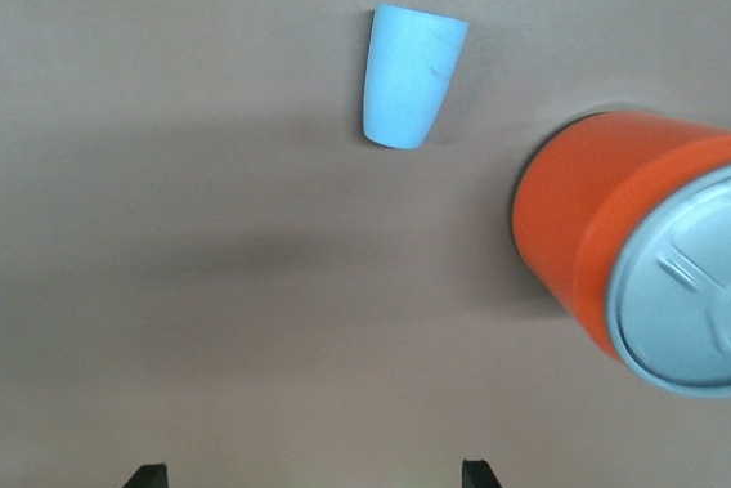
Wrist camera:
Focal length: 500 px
Input: Pushing the light-blue cup at x=416, y=46 in a straight line until it touches the orange can at x=636, y=202: which way does the light-blue cup at x=416, y=46 travel in the camera's view, right or left? Return JSON.
Output: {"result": "right"}
Input: If you stuck a marker halfway between the orange can at x=636, y=202 and the light-blue cup at x=416, y=46, which side of the marker would the orange can at x=636, y=202 be on, right or left? Return JSON.
Output: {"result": "right"}
